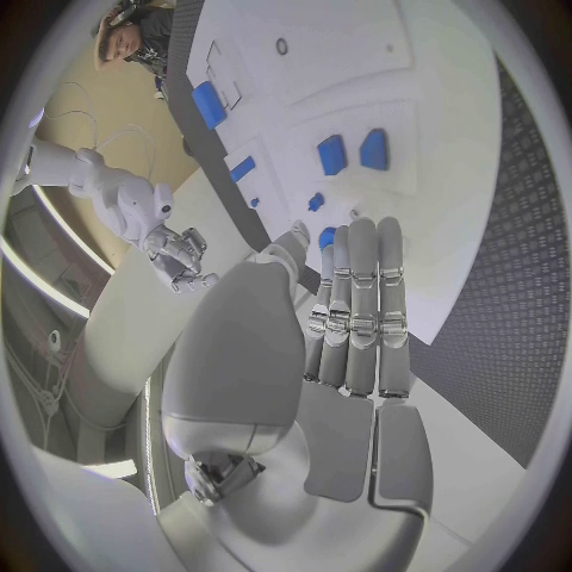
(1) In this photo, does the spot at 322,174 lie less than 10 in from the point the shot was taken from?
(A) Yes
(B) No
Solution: (A)
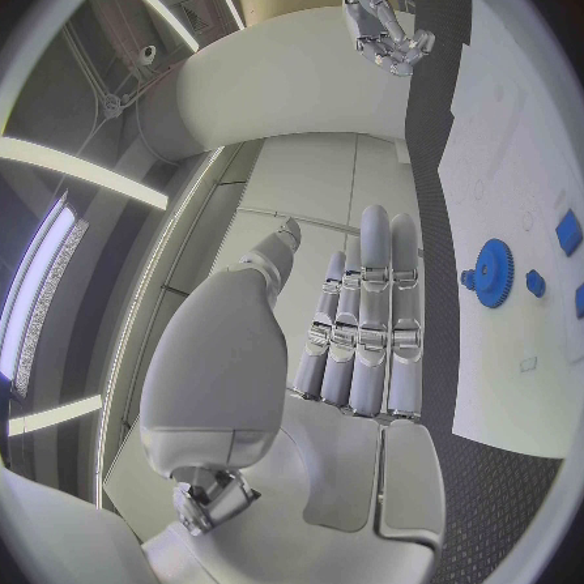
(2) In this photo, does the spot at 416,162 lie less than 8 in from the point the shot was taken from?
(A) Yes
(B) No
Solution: (B)
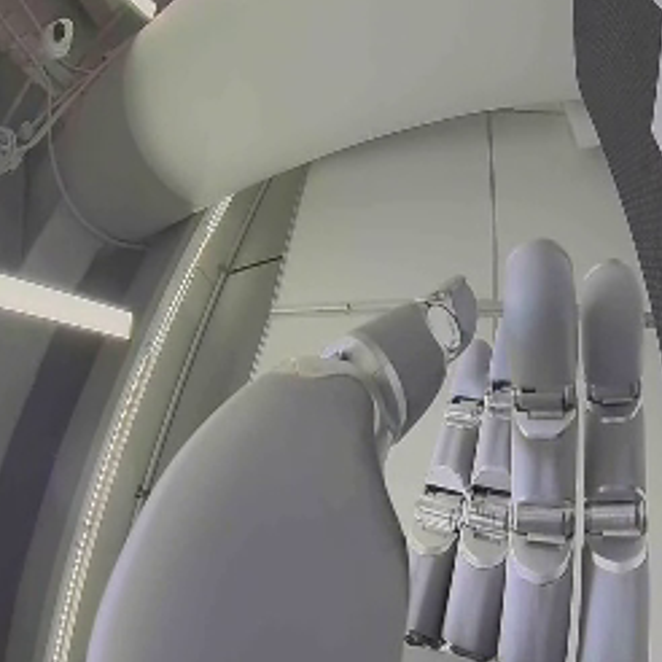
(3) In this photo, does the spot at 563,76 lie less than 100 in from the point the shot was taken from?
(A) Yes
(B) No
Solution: (A)
